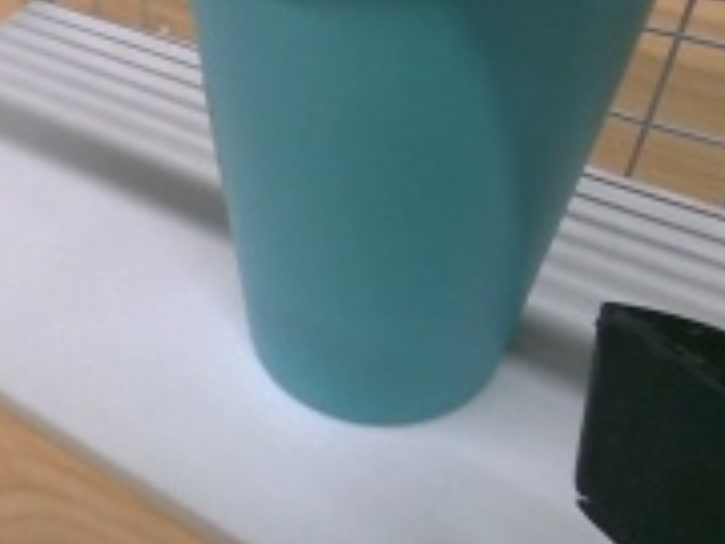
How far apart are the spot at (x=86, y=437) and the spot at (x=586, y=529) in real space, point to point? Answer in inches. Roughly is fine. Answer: 4 inches
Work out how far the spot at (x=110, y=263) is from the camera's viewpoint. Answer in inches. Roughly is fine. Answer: 9 inches
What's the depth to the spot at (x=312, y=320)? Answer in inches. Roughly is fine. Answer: 7 inches
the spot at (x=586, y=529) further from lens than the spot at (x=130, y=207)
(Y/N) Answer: N
